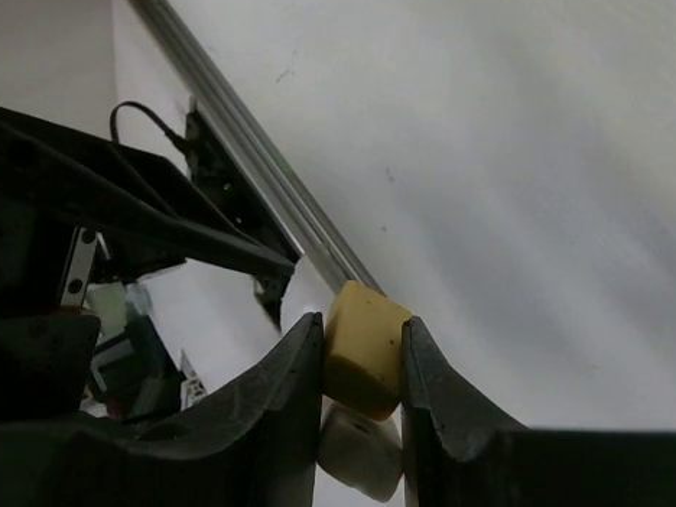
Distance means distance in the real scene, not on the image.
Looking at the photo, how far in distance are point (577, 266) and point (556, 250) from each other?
13 millimetres

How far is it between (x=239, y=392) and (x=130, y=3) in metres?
0.63

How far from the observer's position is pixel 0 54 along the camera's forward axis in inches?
25.07

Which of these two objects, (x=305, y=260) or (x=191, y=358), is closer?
(x=305, y=260)

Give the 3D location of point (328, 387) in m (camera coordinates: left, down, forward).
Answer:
(0.002, 0.031, 0.133)

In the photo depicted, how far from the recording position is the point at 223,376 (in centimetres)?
81.0

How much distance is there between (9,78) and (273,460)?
719 mm

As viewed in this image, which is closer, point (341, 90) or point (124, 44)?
point (341, 90)

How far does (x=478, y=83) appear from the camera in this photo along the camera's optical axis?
272mm

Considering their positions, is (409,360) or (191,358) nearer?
(409,360)

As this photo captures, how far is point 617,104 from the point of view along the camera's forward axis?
21.7cm

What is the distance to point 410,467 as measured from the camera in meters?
0.10

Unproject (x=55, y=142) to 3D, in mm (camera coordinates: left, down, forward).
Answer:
(90, -36, 189)

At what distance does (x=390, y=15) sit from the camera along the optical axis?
1.007 ft

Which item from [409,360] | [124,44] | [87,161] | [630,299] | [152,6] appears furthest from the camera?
[124,44]

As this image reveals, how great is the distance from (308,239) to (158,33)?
11.39 inches

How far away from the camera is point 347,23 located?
0.34m

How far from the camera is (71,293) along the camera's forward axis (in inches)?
8.71

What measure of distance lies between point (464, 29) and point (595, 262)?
12.7 centimetres

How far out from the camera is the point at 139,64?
25.68 inches

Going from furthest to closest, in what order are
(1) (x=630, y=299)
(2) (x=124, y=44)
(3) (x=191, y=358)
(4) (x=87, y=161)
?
(3) (x=191, y=358), (2) (x=124, y=44), (1) (x=630, y=299), (4) (x=87, y=161)

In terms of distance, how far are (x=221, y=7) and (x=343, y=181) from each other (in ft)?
0.62

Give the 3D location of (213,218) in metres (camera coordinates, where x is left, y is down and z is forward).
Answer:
(0.043, -0.012, 0.202)
